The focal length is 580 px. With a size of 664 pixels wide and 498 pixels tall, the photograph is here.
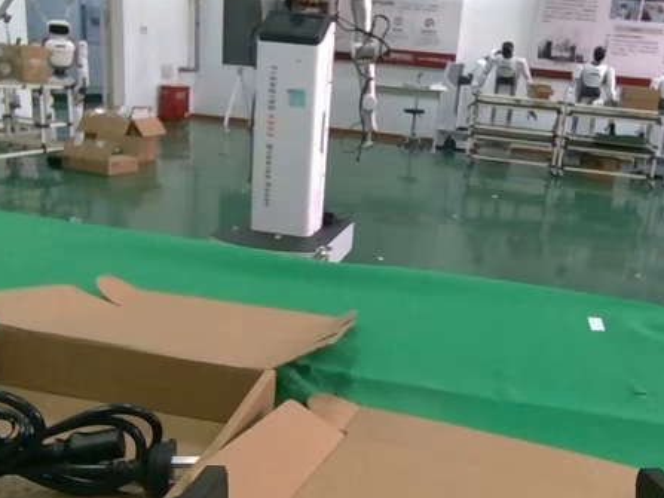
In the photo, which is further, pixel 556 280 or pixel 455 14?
pixel 455 14

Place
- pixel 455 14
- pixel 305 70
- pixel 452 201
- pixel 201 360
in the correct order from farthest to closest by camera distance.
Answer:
pixel 455 14
pixel 452 201
pixel 305 70
pixel 201 360

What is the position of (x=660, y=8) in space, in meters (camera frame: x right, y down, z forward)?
(3.308, -2.432, 5.507)

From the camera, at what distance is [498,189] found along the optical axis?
4.96m

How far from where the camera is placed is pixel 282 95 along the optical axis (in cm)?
250.9

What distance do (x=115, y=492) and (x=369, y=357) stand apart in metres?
0.27

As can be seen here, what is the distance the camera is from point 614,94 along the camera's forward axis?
17.607ft

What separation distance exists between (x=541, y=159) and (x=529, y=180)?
0.66 metres

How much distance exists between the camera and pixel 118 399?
1.615 feet

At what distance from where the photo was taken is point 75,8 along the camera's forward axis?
229.84 inches

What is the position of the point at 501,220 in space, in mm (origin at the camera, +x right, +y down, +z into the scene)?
(1220, -202, 4097)

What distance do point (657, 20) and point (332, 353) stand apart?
642.7 centimetres

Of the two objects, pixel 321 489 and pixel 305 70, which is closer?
pixel 321 489

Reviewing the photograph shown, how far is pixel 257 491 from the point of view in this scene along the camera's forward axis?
34.9 centimetres

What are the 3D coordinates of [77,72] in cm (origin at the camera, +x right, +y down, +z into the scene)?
(-216.0, -151.4, 515.0)

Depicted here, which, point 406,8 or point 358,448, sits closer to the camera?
point 358,448

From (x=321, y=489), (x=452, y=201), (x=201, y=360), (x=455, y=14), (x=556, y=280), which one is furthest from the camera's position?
(x=455, y=14)

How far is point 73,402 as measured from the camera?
495 millimetres

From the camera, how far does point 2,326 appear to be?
0.51 metres

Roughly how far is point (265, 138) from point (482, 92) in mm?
3923

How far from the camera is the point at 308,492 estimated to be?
37.4cm

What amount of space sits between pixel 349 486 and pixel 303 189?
225.8cm

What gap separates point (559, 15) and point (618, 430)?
6.32 meters
